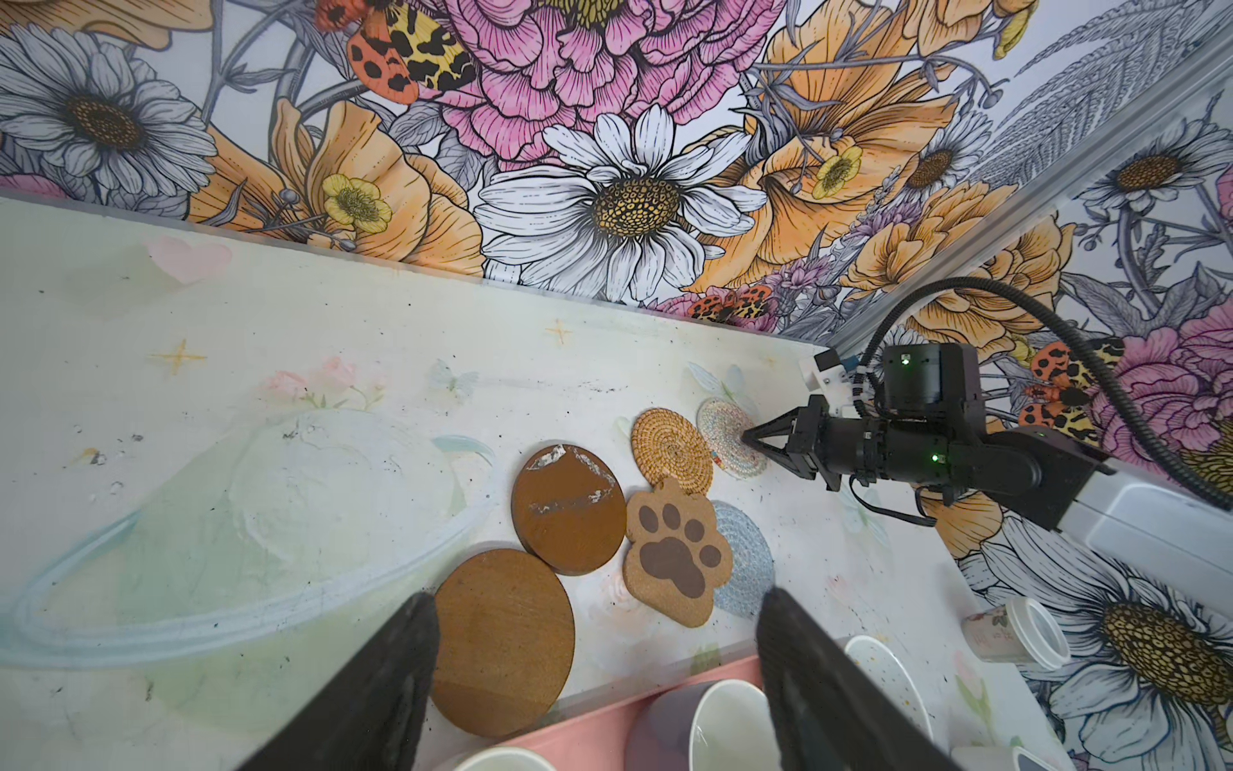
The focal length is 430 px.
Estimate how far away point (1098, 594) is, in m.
0.567
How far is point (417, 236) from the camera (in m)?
0.461
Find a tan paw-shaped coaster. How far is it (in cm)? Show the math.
Pixel: (678, 560)
Edge pixels: (627, 522), (728, 580)
Apparent size = √((728 − 627)² + (580 − 522)²) = 116 px
Real size ≈ 11.5 cm
Depth = focal length × real size ÷ apparent size = 430 × 11.5 ÷ 116 = 42.6 cm
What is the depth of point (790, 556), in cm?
49.4
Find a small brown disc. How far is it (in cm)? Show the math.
Pixel: (567, 502)
Edge pixels: (519, 472), (619, 545)
Apparent size = √((619 − 519)² + (545 − 472)²) = 124 px
Real size ≈ 11.0 cm
Depth = focal length × real size ÷ apparent size = 430 × 11.0 ÷ 124 = 38.1 cm
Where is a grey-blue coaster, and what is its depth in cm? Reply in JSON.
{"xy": [738, 595], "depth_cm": 43.0}
